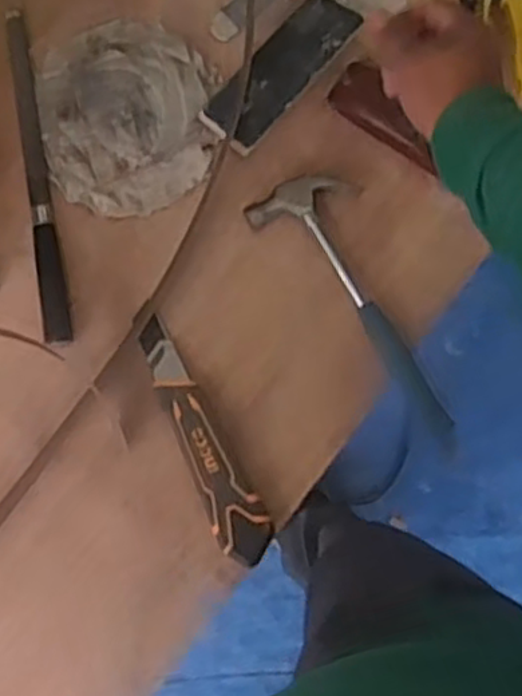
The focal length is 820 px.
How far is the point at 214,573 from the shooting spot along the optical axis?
0.708 m

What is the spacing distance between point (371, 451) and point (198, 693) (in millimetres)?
451

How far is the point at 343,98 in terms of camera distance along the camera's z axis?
0.751 m

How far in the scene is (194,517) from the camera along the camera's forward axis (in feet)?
2.336

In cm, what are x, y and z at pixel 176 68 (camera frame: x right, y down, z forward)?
(-7.9, -26.1, 74.4)

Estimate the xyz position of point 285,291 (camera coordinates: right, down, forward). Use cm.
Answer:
(2.2, -5.2, 74.1)

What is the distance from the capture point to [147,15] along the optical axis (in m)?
0.774

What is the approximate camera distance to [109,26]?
0.749 meters

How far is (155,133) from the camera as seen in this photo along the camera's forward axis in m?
0.739

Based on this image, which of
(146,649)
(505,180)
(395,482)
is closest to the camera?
(505,180)

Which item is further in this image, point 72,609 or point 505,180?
point 72,609

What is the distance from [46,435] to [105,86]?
321mm

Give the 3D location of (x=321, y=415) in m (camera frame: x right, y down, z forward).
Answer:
(0.051, 0.056, 0.728)

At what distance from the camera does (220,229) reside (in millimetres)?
744

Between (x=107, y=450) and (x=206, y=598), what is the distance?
0.146m

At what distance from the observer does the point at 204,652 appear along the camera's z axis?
1.324 meters

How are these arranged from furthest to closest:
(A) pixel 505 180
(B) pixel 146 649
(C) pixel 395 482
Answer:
(C) pixel 395 482
(B) pixel 146 649
(A) pixel 505 180

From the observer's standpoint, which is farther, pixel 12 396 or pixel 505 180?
pixel 12 396

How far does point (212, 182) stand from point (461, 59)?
273 mm

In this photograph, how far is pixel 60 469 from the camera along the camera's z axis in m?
0.711

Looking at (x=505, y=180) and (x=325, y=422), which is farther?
(x=325, y=422)

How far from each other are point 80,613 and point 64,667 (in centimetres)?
4.2

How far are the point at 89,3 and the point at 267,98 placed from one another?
0.692ft
